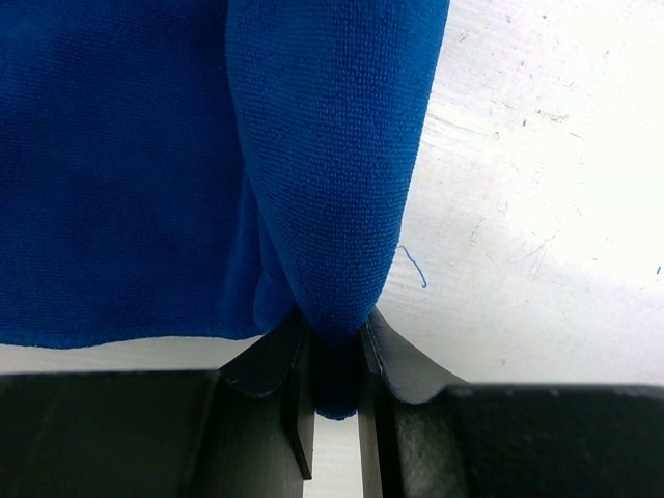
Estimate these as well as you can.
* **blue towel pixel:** (322, 156)
